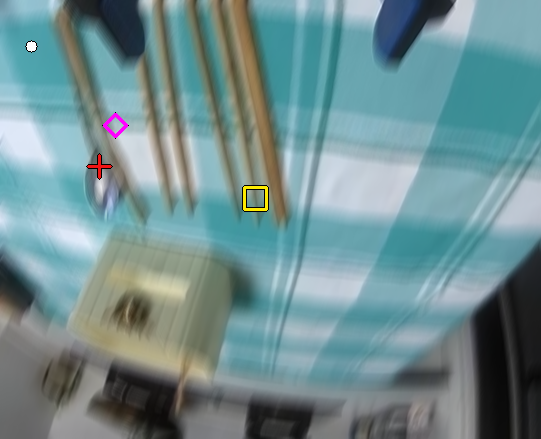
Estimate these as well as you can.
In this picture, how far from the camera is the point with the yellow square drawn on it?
31.3 centimetres
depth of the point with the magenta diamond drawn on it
27.0 centimetres
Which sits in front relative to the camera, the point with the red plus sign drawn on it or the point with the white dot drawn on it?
the point with the white dot drawn on it
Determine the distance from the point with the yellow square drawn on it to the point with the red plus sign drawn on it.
14.6 centimetres
